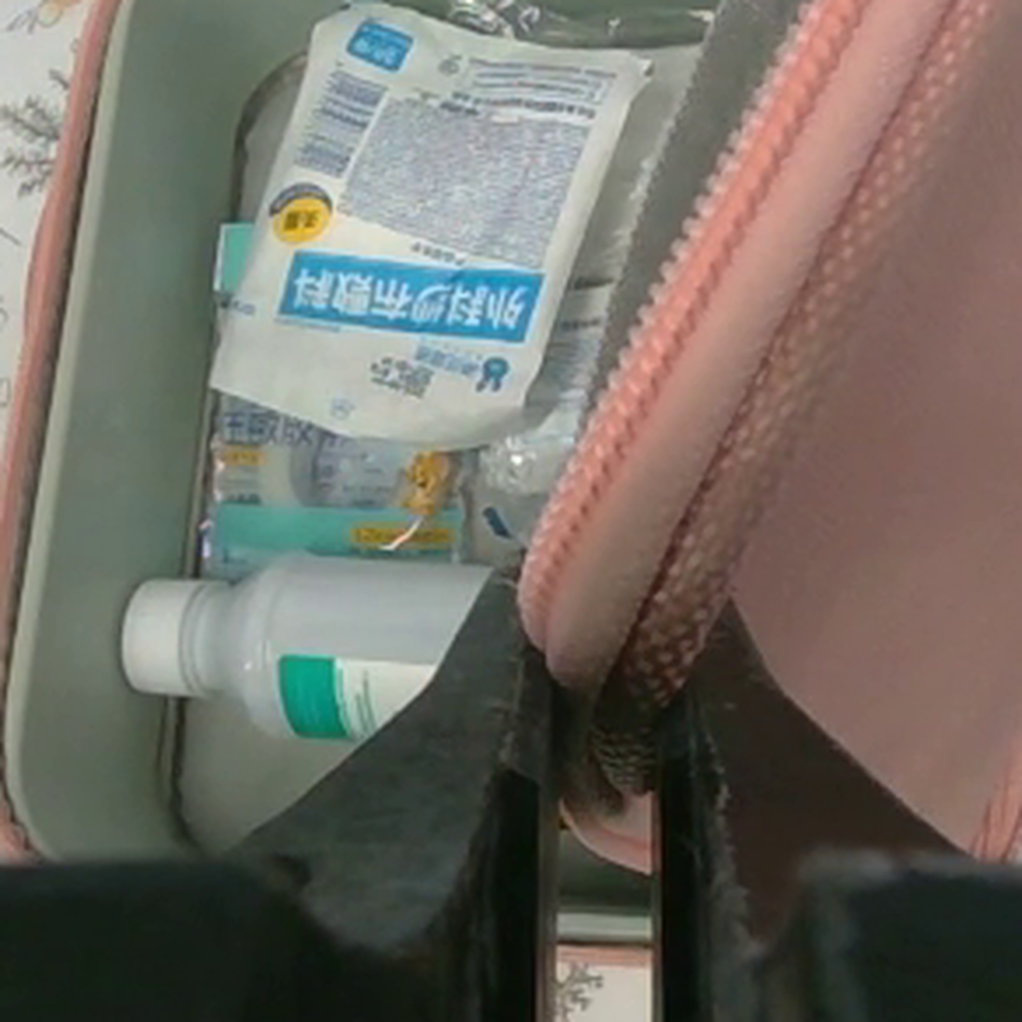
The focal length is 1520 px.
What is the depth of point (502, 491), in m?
0.38
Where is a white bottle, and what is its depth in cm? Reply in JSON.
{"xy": [320, 635], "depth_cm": 35.9}
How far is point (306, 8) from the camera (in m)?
0.42
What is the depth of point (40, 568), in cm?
34.9
